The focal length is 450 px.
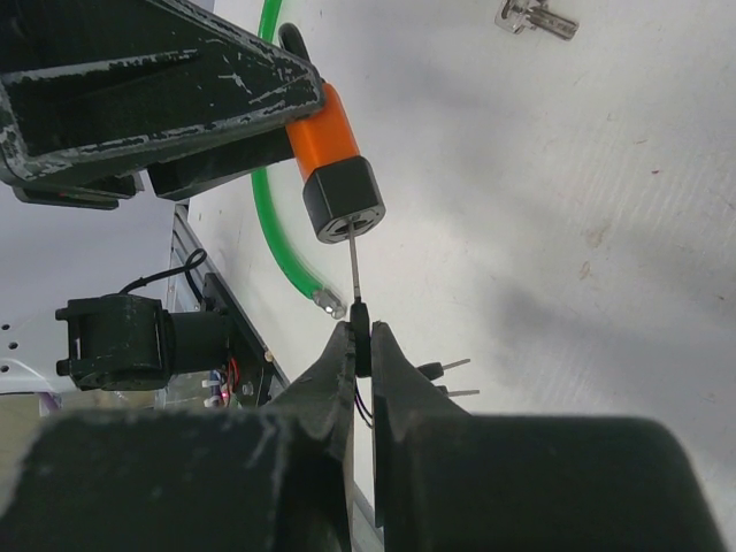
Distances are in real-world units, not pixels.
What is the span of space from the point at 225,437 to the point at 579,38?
7.50 inches

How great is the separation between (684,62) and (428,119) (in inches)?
4.60

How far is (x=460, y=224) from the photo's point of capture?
215 mm

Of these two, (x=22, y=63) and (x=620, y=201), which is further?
(x=620, y=201)

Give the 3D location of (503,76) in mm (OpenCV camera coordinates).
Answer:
(58, -89, 195)

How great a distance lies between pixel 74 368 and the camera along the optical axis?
0.360 metres

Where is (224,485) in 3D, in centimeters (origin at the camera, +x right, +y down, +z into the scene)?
(-1.0, 1.4, 3.1)

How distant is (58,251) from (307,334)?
0.504 m

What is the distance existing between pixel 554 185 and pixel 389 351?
4.21 inches

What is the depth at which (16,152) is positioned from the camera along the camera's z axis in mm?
109

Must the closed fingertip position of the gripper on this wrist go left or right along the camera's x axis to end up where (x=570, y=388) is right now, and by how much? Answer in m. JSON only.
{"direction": "right", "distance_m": 0.078}

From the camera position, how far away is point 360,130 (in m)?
0.282

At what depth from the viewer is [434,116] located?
229 millimetres

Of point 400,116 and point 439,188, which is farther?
point 400,116

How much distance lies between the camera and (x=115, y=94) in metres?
0.121

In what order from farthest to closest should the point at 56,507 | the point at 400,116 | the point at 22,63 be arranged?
the point at 400,116
the point at 22,63
the point at 56,507

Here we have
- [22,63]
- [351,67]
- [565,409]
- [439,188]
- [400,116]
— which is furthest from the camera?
[351,67]

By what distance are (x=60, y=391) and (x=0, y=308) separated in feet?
1.189

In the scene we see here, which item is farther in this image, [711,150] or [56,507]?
[711,150]

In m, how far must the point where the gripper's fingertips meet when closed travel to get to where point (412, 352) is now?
0.100

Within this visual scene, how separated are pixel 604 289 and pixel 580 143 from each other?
0.055 metres

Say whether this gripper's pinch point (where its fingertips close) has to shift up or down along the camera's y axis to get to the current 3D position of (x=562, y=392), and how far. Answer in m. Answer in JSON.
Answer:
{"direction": "down", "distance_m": 0.026}

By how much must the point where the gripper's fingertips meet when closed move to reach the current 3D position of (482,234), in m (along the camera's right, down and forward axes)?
(0.053, -0.038, 0.055)

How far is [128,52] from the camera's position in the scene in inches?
4.77

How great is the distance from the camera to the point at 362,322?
0.445ft

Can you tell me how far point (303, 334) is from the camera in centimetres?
34.5

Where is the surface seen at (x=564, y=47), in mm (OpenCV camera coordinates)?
(75, -89, 171)
